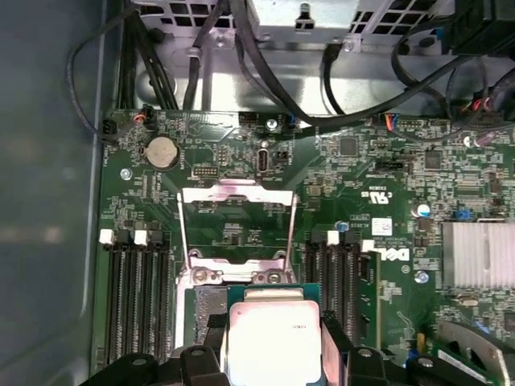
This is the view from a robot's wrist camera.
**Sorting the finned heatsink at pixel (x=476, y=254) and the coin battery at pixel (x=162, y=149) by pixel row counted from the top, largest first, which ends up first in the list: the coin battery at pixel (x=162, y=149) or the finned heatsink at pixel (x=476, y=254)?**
the finned heatsink

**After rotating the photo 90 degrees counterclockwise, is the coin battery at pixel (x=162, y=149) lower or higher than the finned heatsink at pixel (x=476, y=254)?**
lower

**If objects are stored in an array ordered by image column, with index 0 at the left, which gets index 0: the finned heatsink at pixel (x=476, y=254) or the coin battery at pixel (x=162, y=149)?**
the coin battery

